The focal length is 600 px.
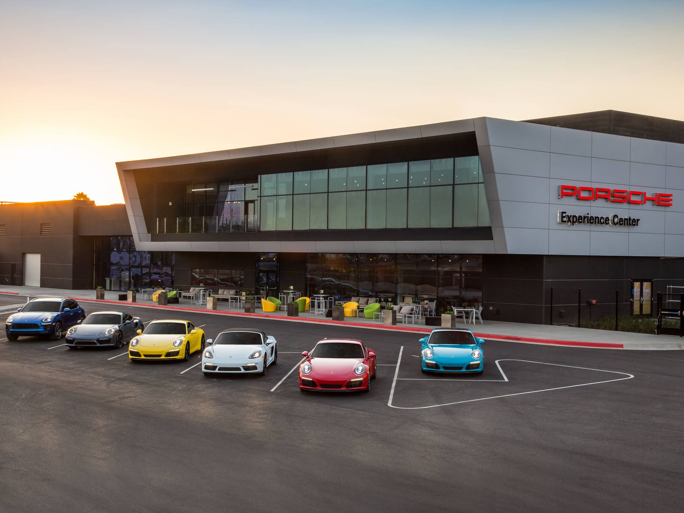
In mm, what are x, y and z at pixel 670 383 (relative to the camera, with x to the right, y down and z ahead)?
(8917, 3440, 16106)

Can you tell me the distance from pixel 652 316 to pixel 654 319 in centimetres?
263

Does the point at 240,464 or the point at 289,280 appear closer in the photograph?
the point at 240,464

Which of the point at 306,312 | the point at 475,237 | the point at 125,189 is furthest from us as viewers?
the point at 125,189

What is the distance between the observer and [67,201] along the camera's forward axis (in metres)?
52.7

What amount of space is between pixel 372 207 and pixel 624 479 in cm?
2636

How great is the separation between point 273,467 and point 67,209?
49.7m

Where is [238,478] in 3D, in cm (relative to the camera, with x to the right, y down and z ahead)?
(-149, 318, 855)

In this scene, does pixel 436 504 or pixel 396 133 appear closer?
pixel 436 504

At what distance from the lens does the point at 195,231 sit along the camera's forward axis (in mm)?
41621

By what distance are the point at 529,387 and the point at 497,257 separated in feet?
54.9

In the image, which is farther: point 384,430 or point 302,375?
point 302,375

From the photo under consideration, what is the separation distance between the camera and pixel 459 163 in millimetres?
31200

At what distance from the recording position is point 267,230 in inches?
1528

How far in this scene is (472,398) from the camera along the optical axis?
14069 millimetres

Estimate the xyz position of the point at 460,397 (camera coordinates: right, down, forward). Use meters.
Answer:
(2.82, 3.36, 14.20)

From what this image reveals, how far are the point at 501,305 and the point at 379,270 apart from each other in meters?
7.71

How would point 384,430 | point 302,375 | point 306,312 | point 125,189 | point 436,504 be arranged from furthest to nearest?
point 125,189, point 306,312, point 302,375, point 384,430, point 436,504

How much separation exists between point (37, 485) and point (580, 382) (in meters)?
13.3

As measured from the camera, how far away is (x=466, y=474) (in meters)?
8.76

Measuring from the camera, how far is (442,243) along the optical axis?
31236 millimetres

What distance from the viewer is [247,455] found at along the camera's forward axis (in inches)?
377

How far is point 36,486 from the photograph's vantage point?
816 cm
